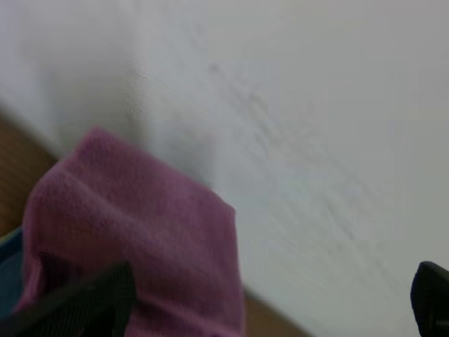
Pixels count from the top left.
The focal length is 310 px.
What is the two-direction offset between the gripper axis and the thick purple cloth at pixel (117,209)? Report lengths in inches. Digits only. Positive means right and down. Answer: [-3.4, 0.9]
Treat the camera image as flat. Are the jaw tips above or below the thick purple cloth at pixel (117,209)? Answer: below
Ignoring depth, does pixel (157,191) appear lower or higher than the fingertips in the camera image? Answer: higher
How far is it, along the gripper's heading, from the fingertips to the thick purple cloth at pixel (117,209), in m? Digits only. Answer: 0.071
